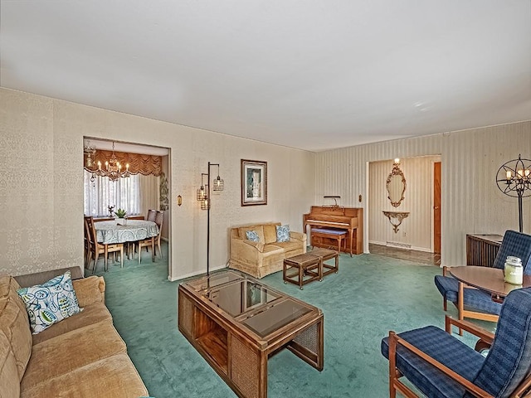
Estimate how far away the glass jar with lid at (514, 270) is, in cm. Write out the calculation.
Edge pixels: (513, 256), (513, 284)
Physical size ~ 27.2 cm
Apparent size = 284 - 256 = 28 px
Focal length ~ 260 px
Depth = focal length * physical size / apparent size = 260 * 27.2 / 28 = 252.6 cm
